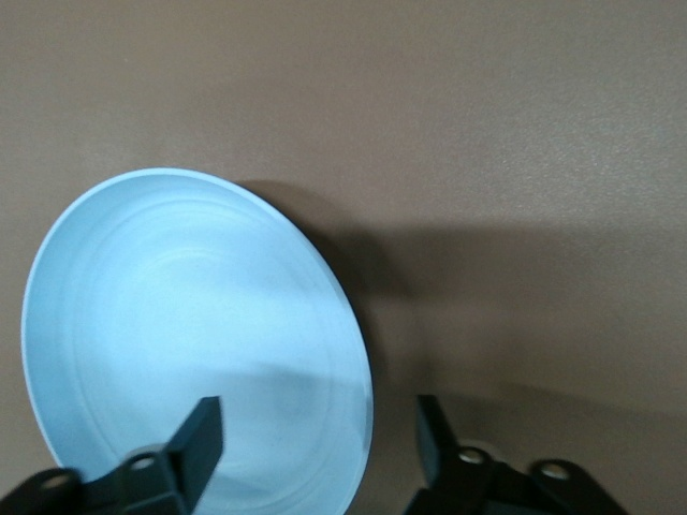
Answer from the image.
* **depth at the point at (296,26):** 0.190 m
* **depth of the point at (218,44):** 0.207 m
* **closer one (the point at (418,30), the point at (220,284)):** the point at (418,30)
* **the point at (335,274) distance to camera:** 0.196 m
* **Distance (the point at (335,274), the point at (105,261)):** 0.133 m
